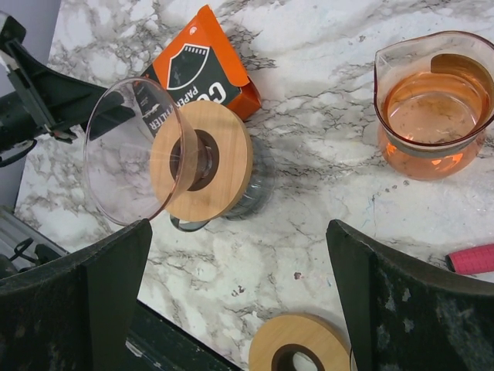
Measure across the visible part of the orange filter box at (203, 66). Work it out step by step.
Physical span ≈ 14.3 cm
Edge pixels: (174, 39), (254, 112)
Span in the image = √((254 − 174)² + (112 − 39)²) = 108 px
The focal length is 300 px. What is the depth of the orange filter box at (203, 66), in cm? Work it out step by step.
Distance from the camera = focal length × physical span / span in the image = 300 × 14.3 / 108 = 39.7 cm
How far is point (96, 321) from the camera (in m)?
0.097
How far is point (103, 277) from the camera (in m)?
0.102
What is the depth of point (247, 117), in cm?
38.8
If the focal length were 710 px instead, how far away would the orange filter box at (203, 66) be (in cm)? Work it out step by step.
Distance from the camera = focal length × physical span / span in the image = 710 × 14.3 / 108 = 94.0 cm
